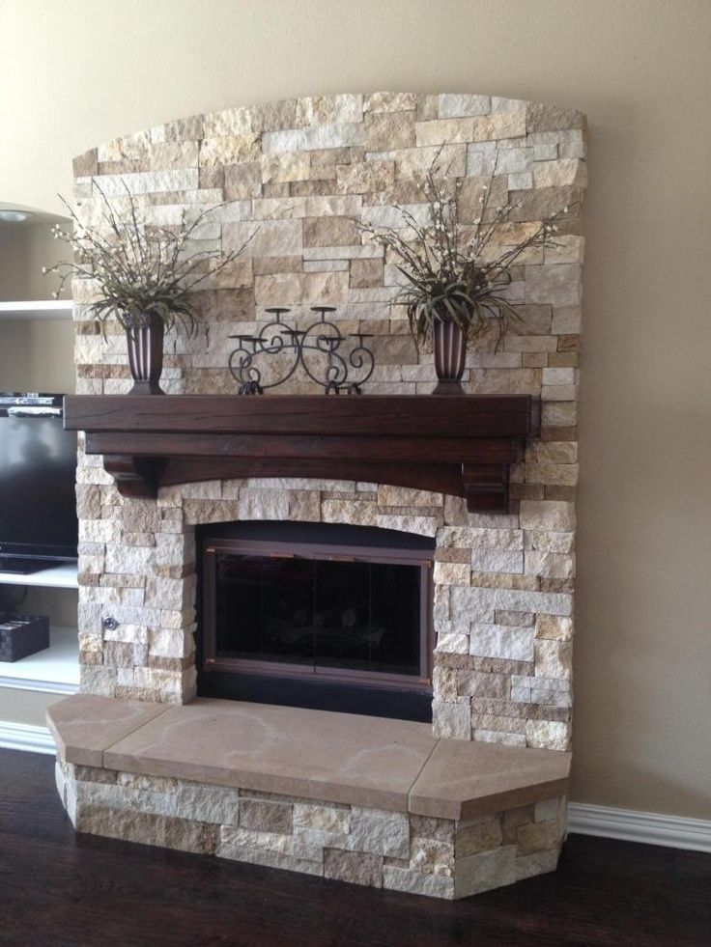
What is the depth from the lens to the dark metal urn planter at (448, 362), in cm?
242.8
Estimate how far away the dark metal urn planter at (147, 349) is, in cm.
269.5
